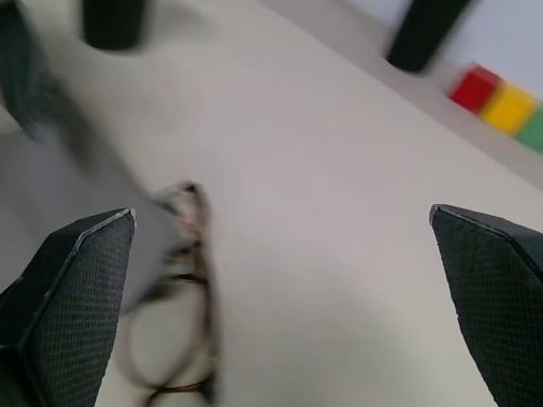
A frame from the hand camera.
[request] Does the spot at (x=451, y=211) appear closer to the camera than the spot at (x=233, y=311) in this picture?
A) No
B) Yes
[reply] B) Yes
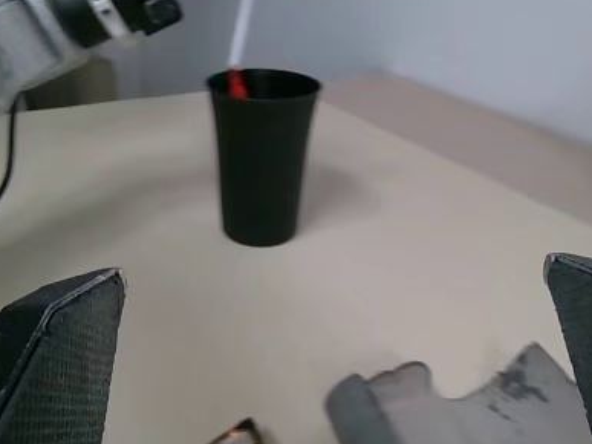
[request] Does the spot at (x=237, y=210) appear closer to the camera than the spot at (x=381, y=74) in this picture?
A) No
B) Yes
[reply] B) Yes
